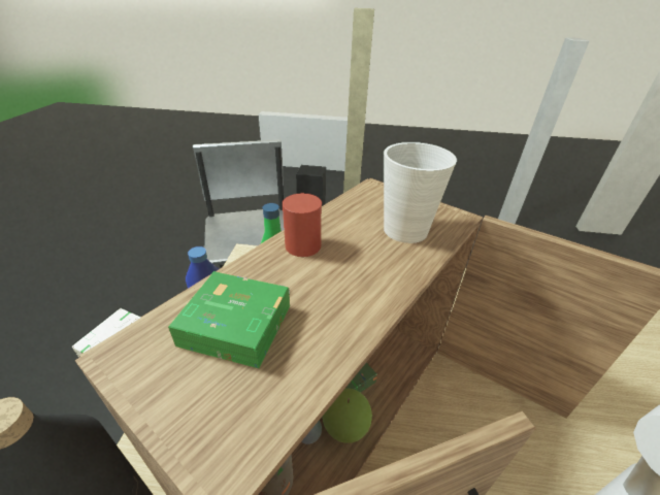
**What's the spatial distance between the cylinder @ <302, 224> and the cup @ <414, 188> in inches? Reply in plain English.**
About 5.0 inches, straight-line.

**Is it the box @ <232, 319> or the cup @ <414, 188> that's closer to the camera? Reply in plain English.**
Should be the box.

**In terms of depth, which comes first from the camera: the cylinder @ <302, 224> or the point at <368, 406>? Reply in plain English.**
The cylinder @ <302, 224> is closer to the camera.

**Give me the range from the camera to the point at <572, 373>. Use inches. Reply in plain English.**
Looks like 20.8 inches.

**distance from camera to the point at <407, 396> in inches? Reply in plain English.**
Maybe 23.5 inches.

**Between the point at <368, 406> and the box @ <232, 319>, how far is it in inches? Reply in plain English.**
roughly 12.4 inches

**What's the depth of the point at <101, 381> in this frame in inches? Reply in plain English.**
The depth is 10.9 inches.

**How far are the point at <258, 447> and the point at <407, 396> from each other in inches? Reply in plain English.**
Around 16.4 inches, point to point.

